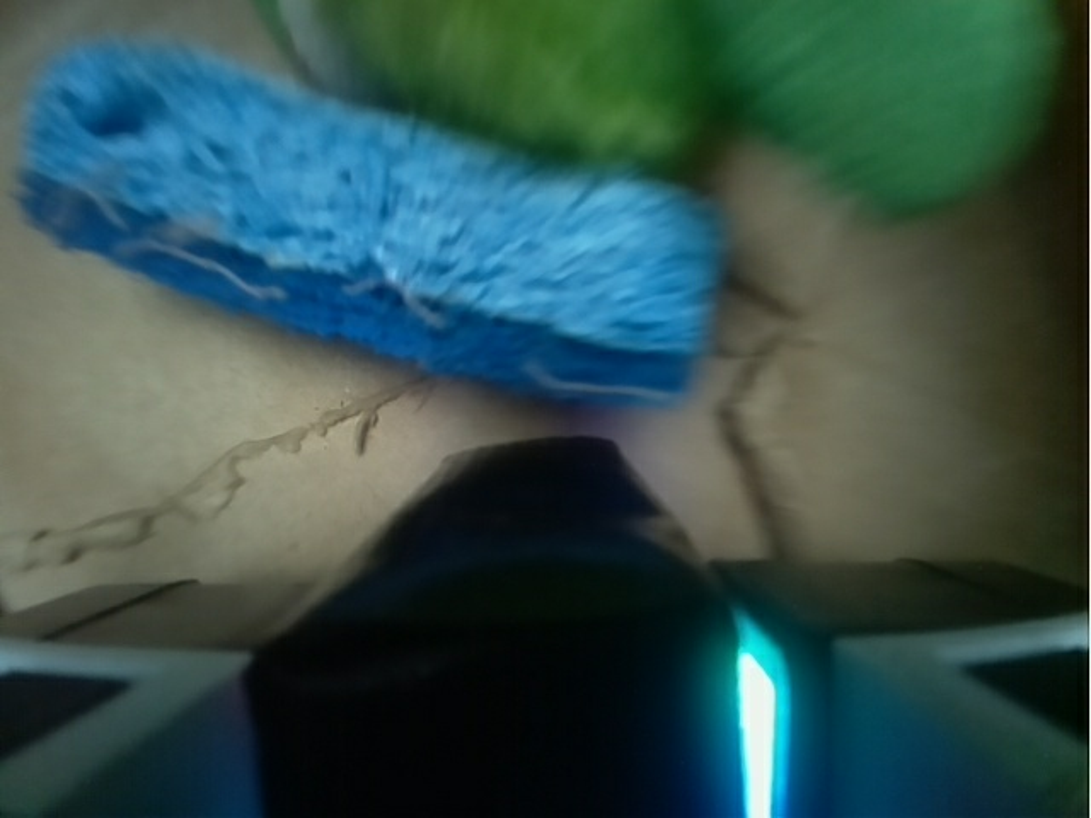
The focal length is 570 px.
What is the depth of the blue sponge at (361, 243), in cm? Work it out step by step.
Real span ≈ 2.0 cm
Edges: (335, 336), (397, 118)
Span in the image = √((397 − 335)² + (336 − 118)²) = 227 px
Depth = focal length × real span ÷ span in the image = 570 × 2.0 ÷ 227 = 5.0 cm
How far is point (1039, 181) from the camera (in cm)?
7.7
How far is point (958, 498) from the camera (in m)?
0.078
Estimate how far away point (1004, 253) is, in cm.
7.7
